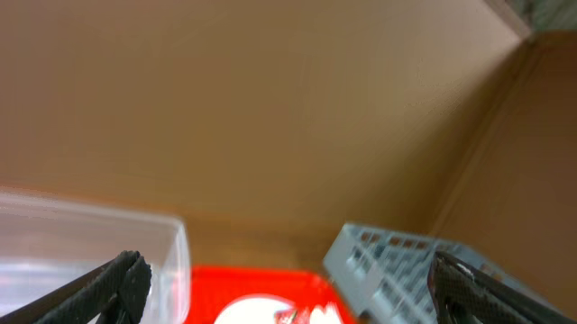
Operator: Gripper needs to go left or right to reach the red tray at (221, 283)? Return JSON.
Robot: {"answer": "left"}
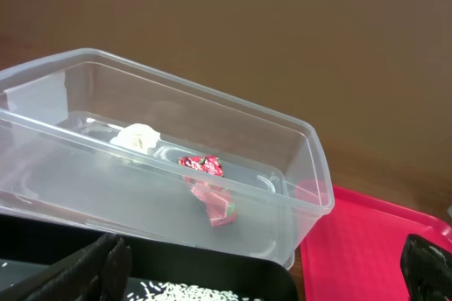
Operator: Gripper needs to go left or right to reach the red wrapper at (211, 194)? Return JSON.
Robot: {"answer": "left"}
